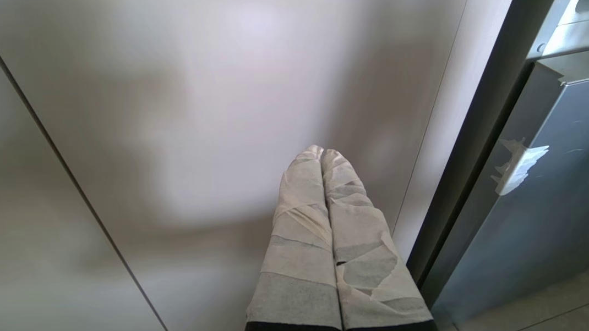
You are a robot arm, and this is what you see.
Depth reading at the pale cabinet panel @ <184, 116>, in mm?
about 375 mm

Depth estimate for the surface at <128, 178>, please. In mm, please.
about 399 mm

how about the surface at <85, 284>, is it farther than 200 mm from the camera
yep

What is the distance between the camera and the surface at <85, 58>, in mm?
about 306 mm

